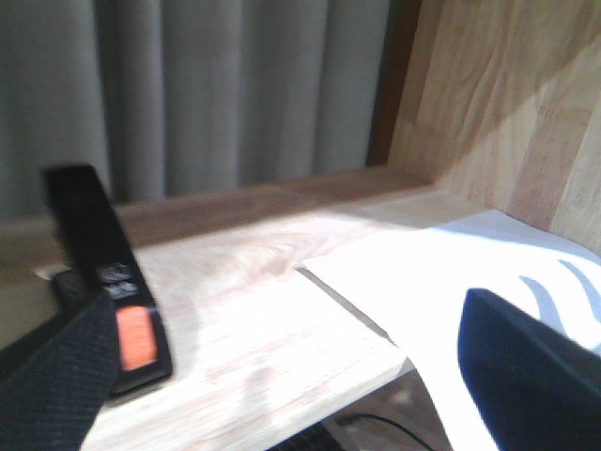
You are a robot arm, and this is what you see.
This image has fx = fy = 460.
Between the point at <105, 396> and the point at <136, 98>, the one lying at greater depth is the point at <136, 98>.
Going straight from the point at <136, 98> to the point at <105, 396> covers 46.1 centimeters.
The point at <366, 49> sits 58.5 centimeters from the camera.
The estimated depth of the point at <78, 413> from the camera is 10.0 centimeters.
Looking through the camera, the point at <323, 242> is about 43.4 centimeters away.
